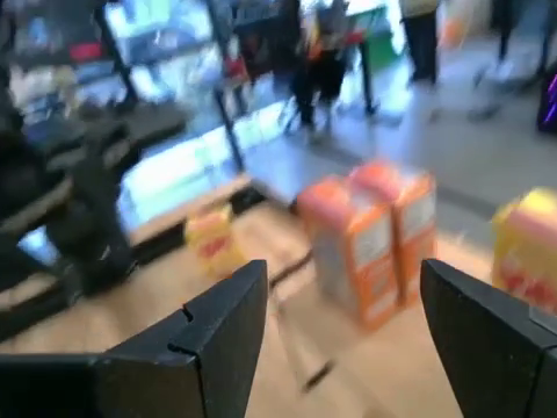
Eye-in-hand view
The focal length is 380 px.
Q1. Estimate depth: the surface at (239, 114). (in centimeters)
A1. about 391.2 cm

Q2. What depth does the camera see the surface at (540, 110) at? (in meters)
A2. about 2.457 m

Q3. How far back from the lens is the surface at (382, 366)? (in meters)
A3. about 0.304 m

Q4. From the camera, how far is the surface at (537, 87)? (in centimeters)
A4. about 305.2 cm

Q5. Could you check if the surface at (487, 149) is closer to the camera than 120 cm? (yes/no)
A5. no

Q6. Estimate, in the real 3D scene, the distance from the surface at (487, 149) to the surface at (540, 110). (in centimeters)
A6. about 45.0 cm

